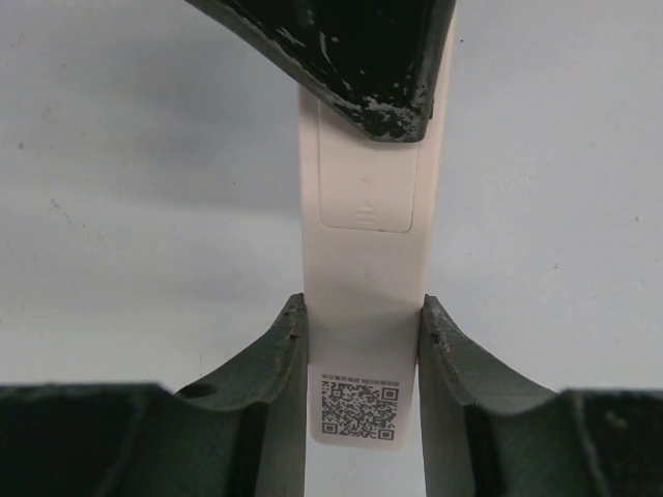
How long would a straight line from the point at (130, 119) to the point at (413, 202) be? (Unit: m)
0.250 meters
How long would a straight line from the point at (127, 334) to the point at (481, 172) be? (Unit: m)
0.270 meters
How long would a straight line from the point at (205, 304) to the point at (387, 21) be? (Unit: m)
0.263 meters
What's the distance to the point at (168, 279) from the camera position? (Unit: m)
0.314 meters
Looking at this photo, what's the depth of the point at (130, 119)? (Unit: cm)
29.9 centimeters
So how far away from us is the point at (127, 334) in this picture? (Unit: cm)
33.6 centimeters
